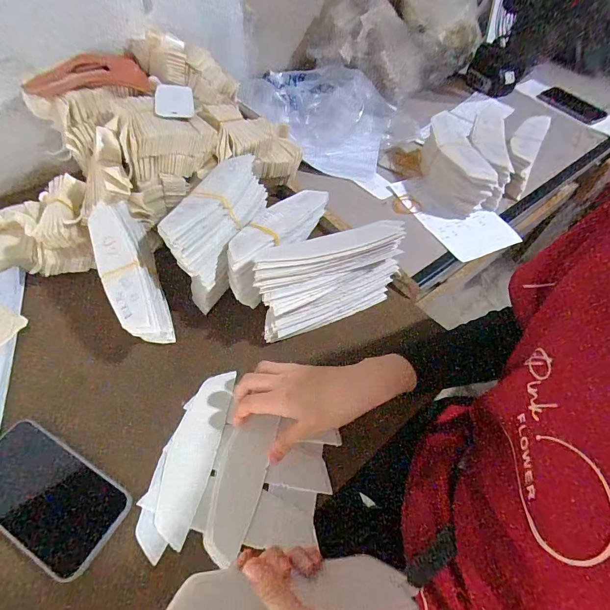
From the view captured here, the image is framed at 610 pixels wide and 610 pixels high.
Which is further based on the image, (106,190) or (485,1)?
(485,1)

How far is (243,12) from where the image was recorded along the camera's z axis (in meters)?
0.801

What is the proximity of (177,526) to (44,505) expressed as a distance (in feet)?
0.441

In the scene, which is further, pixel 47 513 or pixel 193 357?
pixel 193 357

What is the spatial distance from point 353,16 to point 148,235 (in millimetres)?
715

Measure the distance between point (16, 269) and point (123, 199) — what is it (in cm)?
18.8

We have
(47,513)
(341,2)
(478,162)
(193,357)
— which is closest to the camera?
(47,513)

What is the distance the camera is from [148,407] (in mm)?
433

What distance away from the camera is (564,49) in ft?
2.784

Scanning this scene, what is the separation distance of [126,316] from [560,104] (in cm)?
104.6

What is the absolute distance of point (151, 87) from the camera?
1.841 feet

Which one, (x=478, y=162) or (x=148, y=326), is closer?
(x=148, y=326)

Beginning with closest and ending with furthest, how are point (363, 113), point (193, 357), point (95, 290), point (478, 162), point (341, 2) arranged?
point (193, 357) → point (95, 290) → point (478, 162) → point (363, 113) → point (341, 2)

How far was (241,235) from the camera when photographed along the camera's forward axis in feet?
1.563

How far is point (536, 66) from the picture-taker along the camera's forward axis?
86.2 centimetres

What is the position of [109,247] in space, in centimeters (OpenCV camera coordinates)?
(-24.1, -7.1, 44.4)

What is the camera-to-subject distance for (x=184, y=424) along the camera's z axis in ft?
1.320

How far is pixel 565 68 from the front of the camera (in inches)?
35.16

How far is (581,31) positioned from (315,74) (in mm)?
645

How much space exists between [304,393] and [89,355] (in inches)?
11.68

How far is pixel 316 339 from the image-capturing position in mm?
490

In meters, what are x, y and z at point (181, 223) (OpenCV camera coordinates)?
(-0.147, -0.097, 0.426)

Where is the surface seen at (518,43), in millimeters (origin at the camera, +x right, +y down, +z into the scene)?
(482, -590, 812)
